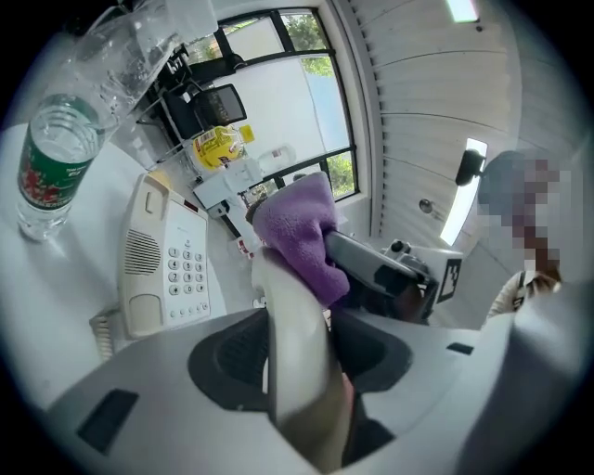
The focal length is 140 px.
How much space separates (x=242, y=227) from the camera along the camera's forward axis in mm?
2191

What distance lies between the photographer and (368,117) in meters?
1.683

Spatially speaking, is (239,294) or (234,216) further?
(234,216)

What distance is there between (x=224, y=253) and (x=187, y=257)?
1.680m

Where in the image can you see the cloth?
(297, 241)

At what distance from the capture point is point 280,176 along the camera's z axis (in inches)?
87.28

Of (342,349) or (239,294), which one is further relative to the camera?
(239,294)

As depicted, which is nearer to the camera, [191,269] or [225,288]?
[191,269]

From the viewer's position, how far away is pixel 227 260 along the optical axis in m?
1.698

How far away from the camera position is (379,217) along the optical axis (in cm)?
300.5

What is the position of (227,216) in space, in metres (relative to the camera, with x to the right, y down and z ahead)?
(-1.104, -0.353, 2.005)

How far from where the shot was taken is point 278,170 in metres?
2.143

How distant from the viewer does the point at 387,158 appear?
203.2 cm

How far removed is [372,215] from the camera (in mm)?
2942

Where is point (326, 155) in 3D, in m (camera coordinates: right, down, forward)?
(0.471, -1.486, 2.227)

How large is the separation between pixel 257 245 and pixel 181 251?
173.2 centimetres

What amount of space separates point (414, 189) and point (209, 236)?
3038 millimetres

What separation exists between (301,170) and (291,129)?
0.692 metres
